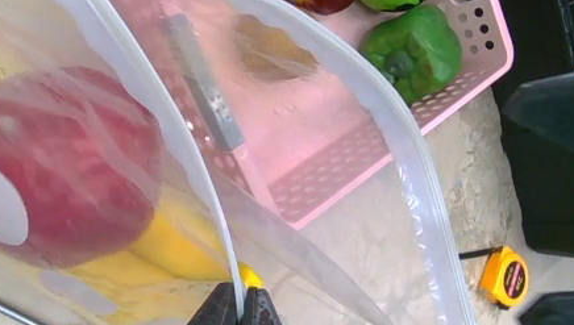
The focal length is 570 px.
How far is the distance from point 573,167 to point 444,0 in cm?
20.9

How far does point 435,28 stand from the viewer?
0.464 metres

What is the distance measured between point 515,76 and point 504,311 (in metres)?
0.251

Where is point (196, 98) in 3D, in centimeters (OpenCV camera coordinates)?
(-5.2, -3.6, 32.6)

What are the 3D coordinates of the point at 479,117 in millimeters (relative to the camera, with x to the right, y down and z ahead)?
(204, -47, 612)

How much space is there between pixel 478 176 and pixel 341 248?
20.8 centimetres

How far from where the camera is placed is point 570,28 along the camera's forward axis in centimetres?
51.6

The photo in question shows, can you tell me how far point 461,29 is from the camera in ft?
1.686

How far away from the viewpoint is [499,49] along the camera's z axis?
499mm

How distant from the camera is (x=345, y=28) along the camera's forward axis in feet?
1.623

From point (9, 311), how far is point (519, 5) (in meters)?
0.502

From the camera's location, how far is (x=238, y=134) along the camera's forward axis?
1.085ft

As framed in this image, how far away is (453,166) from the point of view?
22.87 inches

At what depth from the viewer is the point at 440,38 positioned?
1.515 ft

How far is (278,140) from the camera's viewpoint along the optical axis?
17.51 inches

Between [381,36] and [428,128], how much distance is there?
90mm

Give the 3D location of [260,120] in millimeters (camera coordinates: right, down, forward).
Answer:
(-21, -31, 436)
